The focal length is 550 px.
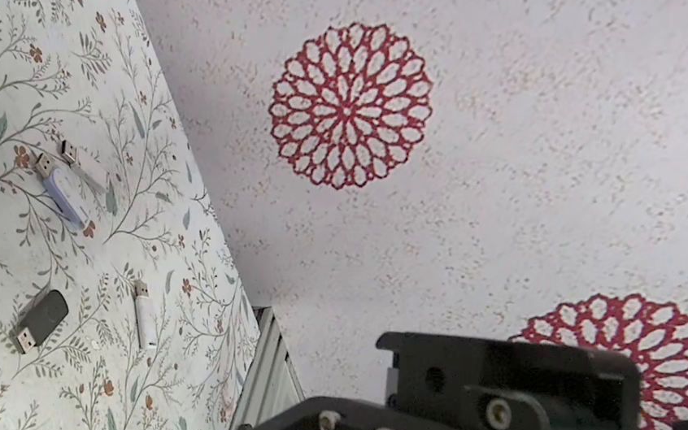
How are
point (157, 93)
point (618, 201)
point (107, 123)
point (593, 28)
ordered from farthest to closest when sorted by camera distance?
1. point (618, 201)
2. point (593, 28)
3. point (157, 93)
4. point (107, 123)

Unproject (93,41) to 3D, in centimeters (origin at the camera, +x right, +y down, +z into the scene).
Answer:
(-22.0, -15.0, 47.0)

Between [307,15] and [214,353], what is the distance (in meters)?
0.367

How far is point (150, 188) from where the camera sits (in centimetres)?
50.5

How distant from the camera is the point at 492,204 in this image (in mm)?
737

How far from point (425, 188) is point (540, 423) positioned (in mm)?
609

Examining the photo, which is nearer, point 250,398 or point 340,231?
point 250,398

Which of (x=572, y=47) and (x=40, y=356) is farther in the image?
(x=572, y=47)

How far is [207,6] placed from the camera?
0.659 meters

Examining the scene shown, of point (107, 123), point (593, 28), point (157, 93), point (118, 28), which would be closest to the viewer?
point (107, 123)

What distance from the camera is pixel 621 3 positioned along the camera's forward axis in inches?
26.21

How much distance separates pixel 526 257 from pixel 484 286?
54 millimetres

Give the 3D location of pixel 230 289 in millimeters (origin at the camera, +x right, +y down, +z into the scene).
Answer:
(-134, 83, 661)

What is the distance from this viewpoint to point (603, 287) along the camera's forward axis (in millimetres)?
768

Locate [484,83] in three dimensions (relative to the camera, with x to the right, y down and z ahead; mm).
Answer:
(130, -124, 690)

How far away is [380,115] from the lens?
0.704m

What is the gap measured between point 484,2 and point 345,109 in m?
0.156

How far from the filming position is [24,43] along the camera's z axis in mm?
364

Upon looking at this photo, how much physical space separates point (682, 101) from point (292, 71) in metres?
0.368

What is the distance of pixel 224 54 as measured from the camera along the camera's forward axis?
67.9 centimetres

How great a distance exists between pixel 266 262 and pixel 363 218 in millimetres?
138

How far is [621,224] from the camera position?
741 millimetres
